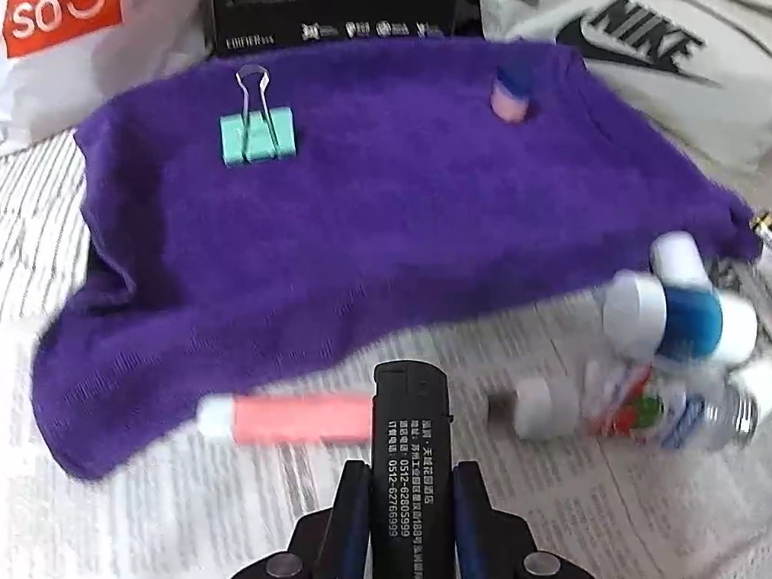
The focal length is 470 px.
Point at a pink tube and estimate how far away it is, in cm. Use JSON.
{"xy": [295, 420], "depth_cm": 16.0}
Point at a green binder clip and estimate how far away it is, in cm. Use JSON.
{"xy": [257, 131], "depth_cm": 23.2}
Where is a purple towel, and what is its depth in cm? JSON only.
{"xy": [379, 224], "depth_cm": 22.1}
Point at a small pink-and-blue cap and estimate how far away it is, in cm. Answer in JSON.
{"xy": [517, 88], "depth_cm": 26.1}
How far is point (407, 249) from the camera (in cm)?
21.4
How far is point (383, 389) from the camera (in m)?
0.130
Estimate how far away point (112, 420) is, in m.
0.142
